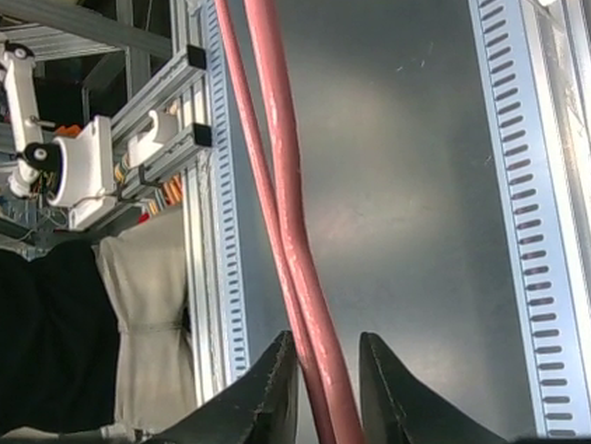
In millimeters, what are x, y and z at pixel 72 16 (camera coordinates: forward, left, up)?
(2194, 840, 773)

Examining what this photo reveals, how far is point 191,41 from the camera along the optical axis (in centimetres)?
77.7

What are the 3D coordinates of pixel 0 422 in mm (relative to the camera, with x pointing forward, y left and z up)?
(934, 500, -341)

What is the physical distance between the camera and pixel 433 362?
0.426 meters

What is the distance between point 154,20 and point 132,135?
210.3cm

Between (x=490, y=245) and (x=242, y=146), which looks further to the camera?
(x=242, y=146)

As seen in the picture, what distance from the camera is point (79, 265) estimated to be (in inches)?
41.70

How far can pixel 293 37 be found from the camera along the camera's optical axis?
60.2 cm

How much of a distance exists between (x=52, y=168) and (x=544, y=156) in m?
0.738

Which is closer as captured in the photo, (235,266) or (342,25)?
(342,25)

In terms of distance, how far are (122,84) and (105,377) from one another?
1793mm

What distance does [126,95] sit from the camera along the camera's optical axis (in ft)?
8.080

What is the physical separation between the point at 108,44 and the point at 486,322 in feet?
7.346

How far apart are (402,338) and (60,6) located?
85.44 inches

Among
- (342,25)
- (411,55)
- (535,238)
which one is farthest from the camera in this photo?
(342,25)

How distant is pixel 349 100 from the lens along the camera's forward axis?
1.731 ft

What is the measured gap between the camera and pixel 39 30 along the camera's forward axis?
2253 mm

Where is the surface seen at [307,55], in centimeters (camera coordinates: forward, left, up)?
(58.0, -1.3, 17.0)

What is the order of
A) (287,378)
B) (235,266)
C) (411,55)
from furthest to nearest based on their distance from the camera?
(235,266)
(411,55)
(287,378)

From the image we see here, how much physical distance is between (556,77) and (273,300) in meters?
0.351

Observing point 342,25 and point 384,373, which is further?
point 342,25

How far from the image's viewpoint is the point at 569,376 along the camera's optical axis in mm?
344

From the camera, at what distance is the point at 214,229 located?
69.6 centimetres
